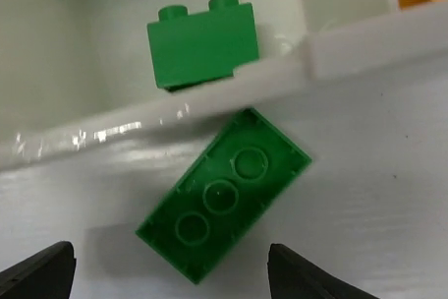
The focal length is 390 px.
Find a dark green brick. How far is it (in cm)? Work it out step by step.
Location: (222, 196)
Edges: (164, 257), (280, 131)
Size in the image = √((280 - 164)² + (257 - 131)²) = 171 px
Real size ≈ 6.2 cm
Distance = focal length · real size / size in the image = 390 · 6.2 / 171 = 14.1 cm
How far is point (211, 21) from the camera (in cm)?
11.3
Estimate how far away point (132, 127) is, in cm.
6.6
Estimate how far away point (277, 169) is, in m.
0.138
